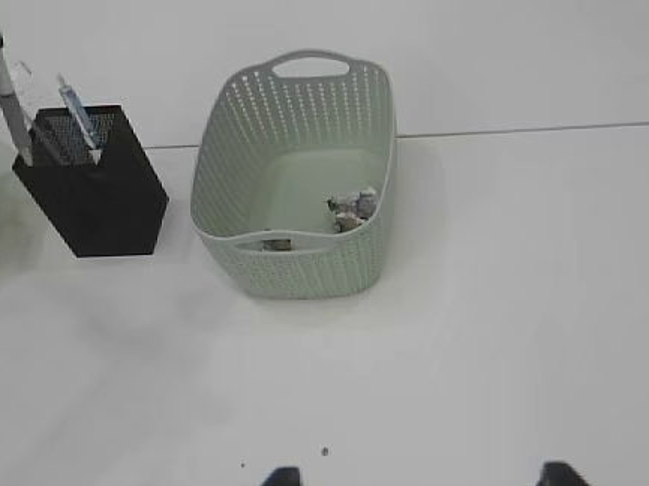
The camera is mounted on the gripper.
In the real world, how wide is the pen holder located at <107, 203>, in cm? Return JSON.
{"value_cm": 9.3}
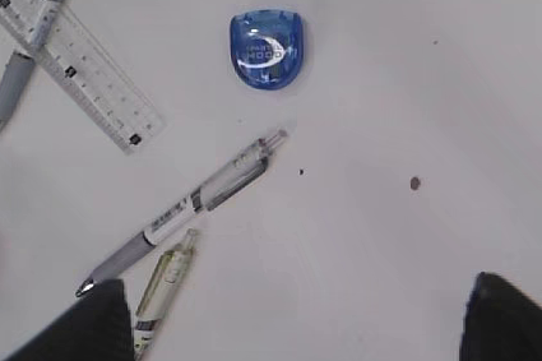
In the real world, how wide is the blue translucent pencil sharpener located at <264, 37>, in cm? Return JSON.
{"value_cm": 3.6}
